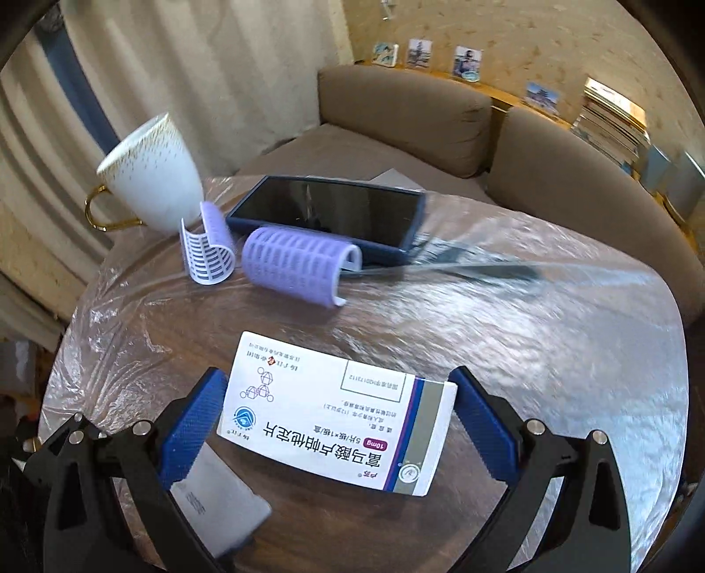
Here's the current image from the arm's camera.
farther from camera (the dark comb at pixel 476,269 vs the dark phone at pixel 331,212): the dark phone
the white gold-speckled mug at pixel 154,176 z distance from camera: 18.1 centimetres
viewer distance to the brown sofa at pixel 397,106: 87.4 centimetres
